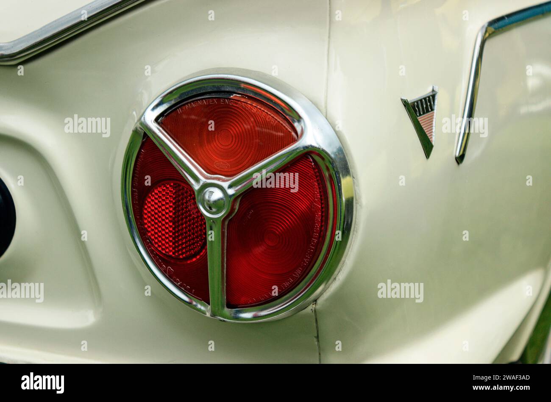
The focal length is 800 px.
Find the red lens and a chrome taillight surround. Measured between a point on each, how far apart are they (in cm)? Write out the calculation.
Red lens: at (170, 221), depth: about 60.5 cm
Chrome taillight surround: at (243, 181), depth: about 57.4 cm
Gap across the image: about 6.4 cm
Depth gap = 60.5 - 57.4 = 3.1 cm
Straight-line distance = sqrt(gap across the image^2 + depth gap^2) = sqrt(6.4^2 + 3.1^2) = 7.1 cm
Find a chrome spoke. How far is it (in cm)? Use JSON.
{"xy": [216, 264], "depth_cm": 59.4}
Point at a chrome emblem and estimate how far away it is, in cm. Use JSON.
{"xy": [424, 117], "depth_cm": 60.2}
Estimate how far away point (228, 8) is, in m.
0.61
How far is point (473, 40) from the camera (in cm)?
63.3
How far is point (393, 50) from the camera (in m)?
0.60
